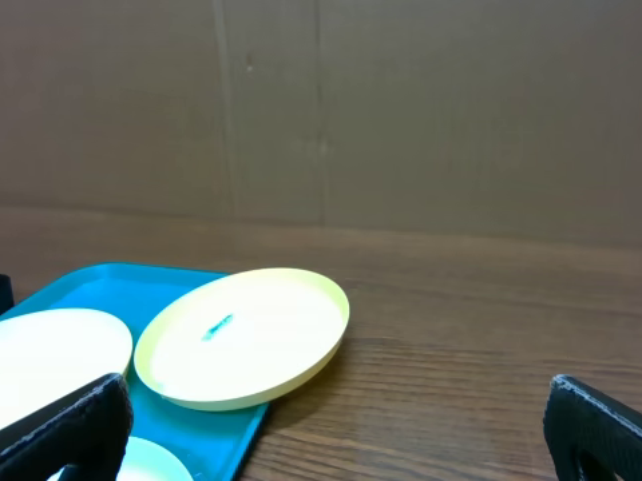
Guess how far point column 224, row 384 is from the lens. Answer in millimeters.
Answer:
About 350 mm from the camera.
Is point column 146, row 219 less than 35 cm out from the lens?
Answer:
no
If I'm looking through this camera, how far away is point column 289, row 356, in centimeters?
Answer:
Around 37.3 cm.
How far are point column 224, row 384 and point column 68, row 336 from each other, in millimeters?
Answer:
Just about 170 mm.
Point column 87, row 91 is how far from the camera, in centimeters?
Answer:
Approximately 68.3 cm.
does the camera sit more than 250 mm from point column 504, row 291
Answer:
yes
